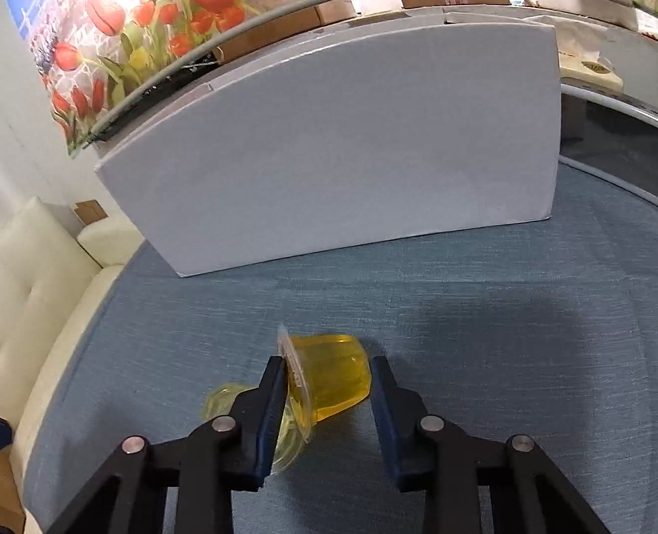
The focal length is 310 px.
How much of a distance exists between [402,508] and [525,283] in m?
0.122

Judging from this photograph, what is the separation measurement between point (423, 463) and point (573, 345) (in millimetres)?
99

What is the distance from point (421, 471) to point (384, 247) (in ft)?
0.457

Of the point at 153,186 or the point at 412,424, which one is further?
the point at 153,186

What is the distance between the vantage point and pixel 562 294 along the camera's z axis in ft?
0.404

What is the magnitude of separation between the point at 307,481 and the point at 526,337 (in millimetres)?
117

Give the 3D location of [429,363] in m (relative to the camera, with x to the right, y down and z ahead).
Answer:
(0.046, 0.043, 0.128)

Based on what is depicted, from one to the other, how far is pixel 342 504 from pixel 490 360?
88mm

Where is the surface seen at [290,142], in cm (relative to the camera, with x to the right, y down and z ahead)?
(-1.9, -6.3, 14.4)

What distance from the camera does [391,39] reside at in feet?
0.329

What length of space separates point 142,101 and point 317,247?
1.948 feet

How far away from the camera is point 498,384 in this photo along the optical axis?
0.357ft

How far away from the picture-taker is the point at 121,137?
0.620 meters

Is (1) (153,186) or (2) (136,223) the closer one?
(1) (153,186)

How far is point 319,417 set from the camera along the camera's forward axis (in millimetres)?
106

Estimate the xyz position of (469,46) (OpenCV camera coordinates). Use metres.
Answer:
(0.060, -0.096, 0.096)

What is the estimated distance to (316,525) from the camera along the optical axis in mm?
91

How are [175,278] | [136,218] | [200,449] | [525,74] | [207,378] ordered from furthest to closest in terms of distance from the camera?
1. [175,278]
2. [136,218]
3. [207,378]
4. [525,74]
5. [200,449]

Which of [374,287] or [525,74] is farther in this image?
[374,287]

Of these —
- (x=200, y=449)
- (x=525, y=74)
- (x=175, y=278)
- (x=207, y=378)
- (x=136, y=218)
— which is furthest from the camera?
(x=175, y=278)

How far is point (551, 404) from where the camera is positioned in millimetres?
93

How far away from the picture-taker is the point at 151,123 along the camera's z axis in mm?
217

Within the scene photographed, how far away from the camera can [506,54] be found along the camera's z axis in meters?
0.094
